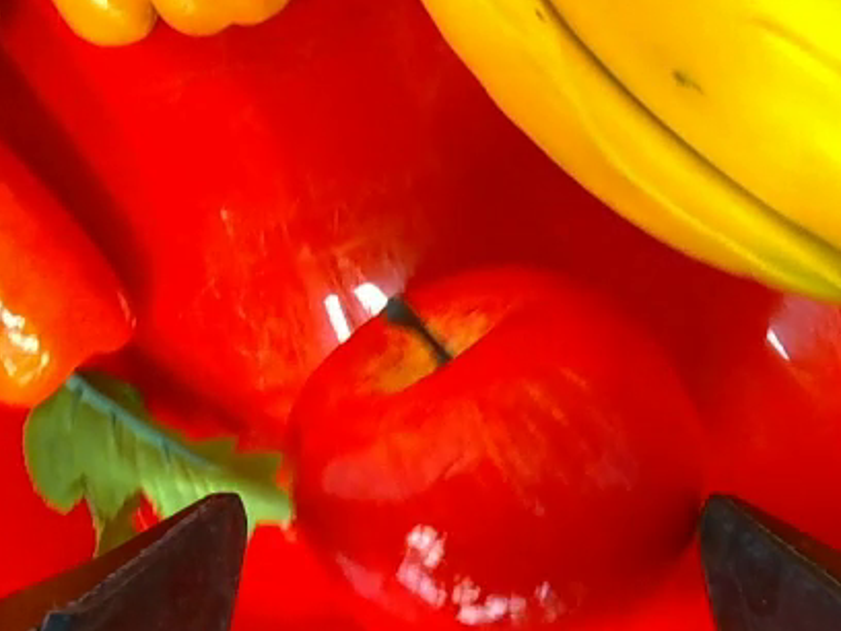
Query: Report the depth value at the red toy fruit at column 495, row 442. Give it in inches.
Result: approx. 5.3 in
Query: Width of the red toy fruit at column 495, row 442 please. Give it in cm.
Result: approx. 7.5 cm
